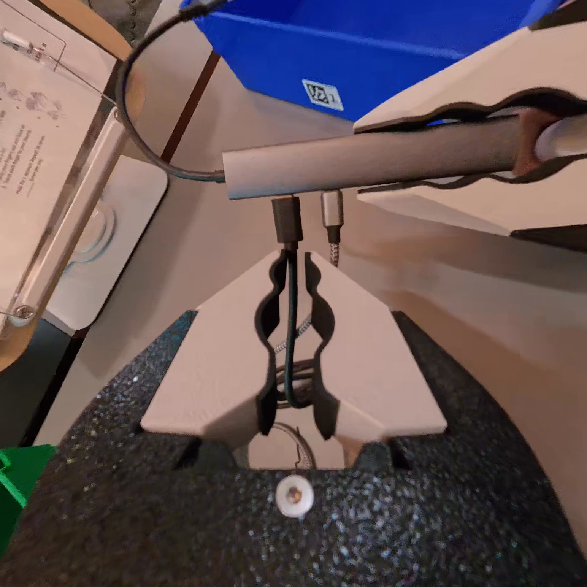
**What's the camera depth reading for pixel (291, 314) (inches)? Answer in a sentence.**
Pixel (291, 314) sits about 6.1 inches away.

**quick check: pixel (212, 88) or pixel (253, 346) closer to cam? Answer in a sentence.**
It looks like pixel (253, 346) is nearer.

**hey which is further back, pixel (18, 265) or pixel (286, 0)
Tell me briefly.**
Probably pixel (286, 0).

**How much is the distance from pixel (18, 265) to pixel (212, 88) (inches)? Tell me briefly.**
Somewhere around 12.2 inches.

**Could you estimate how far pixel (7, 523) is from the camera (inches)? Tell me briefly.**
Roughly 11.0 inches.

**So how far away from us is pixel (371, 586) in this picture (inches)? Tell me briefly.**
Roughly 1.7 inches from the viewpoint.

